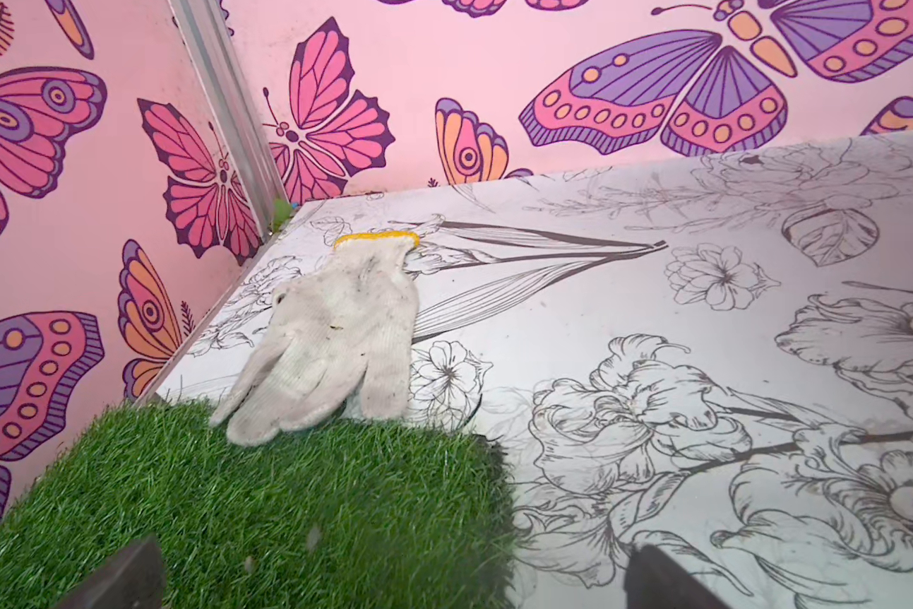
> Tell me the sideways distance I'd have to cover to line up with the pale cloth glove.
Options: 36 millimetres to the right | 36 millimetres to the left
36 millimetres to the left
> Along the gripper's pointing direction, how far is the fingertip plane from the pale cloth glove?
Options: 334 millimetres | 231 millimetres | 481 millimetres
231 millimetres
